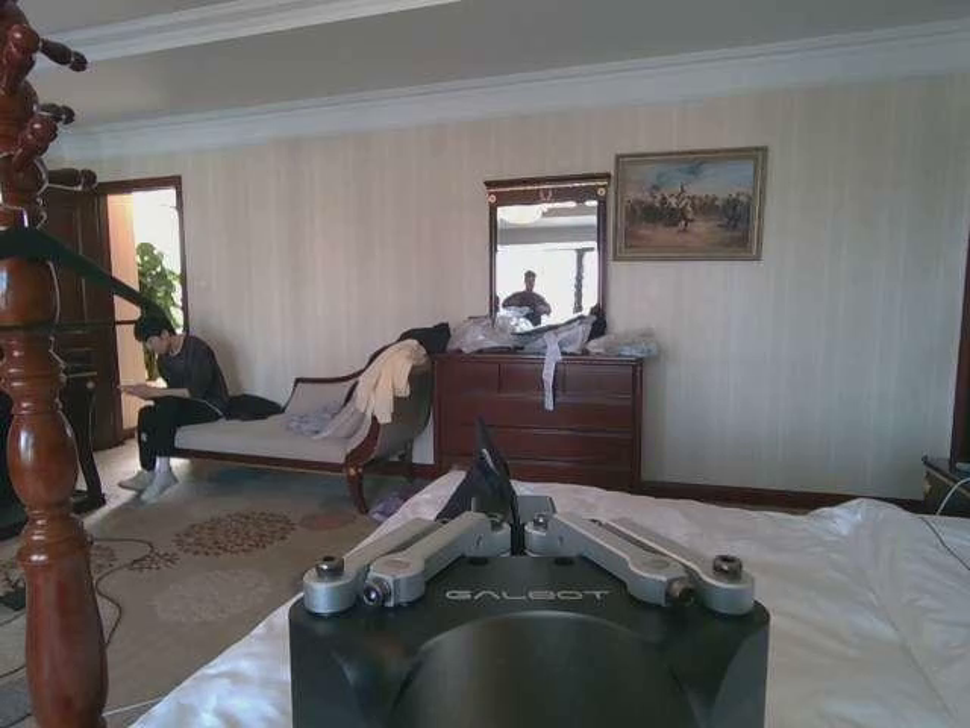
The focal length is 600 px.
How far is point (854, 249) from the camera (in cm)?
316.1
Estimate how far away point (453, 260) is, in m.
3.834
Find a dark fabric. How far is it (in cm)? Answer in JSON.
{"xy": [190, 370], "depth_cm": 379.3}
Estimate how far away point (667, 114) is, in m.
3.361
